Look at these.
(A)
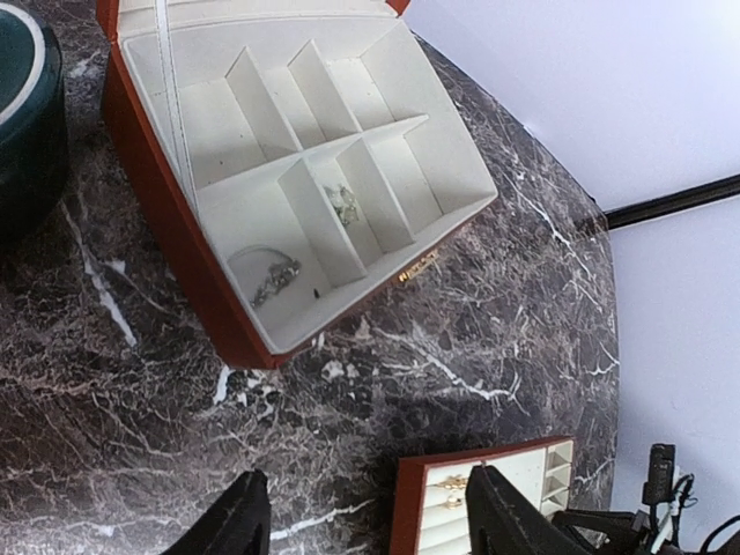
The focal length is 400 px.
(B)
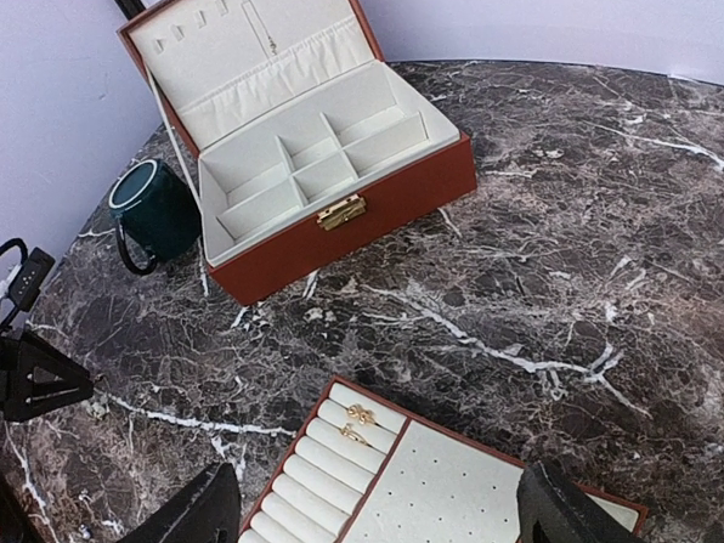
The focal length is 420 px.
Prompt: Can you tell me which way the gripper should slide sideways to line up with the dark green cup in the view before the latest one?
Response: left

